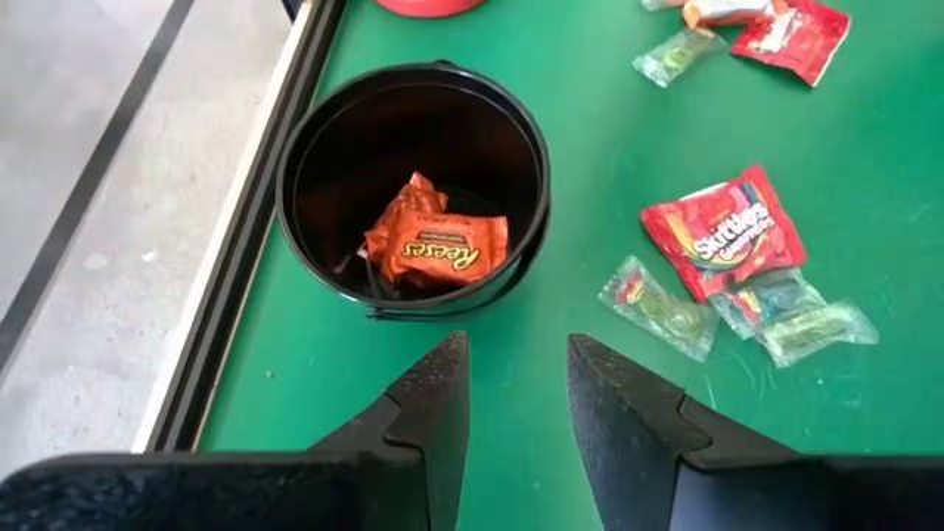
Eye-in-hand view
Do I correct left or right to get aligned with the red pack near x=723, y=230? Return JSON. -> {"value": "right"}
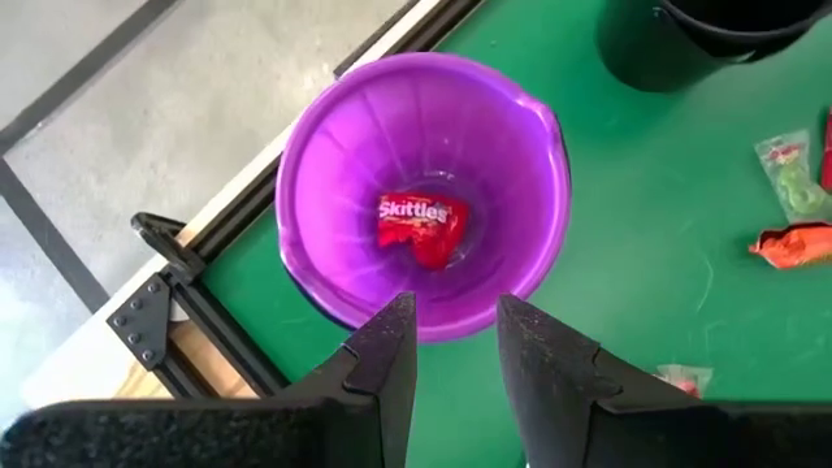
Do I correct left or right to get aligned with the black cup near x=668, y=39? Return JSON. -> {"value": "right"}
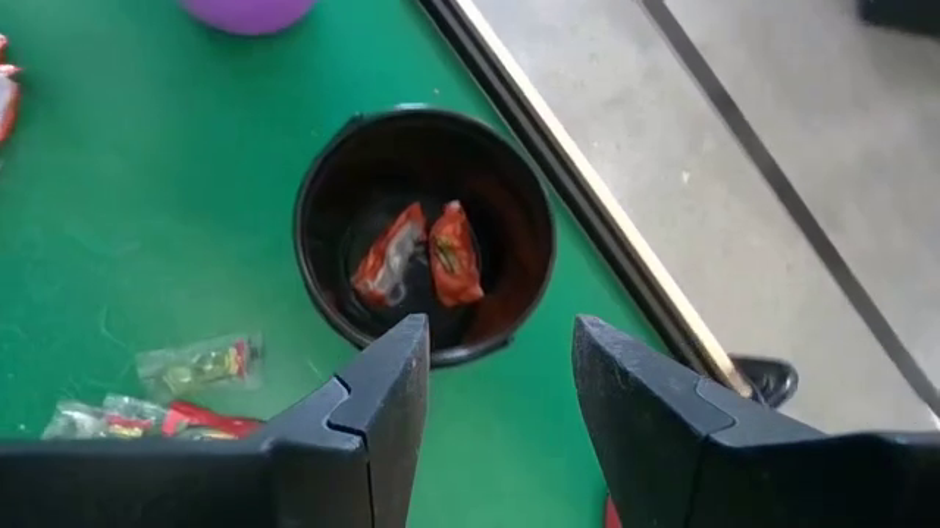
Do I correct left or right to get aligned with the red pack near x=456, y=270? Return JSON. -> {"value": "left"}
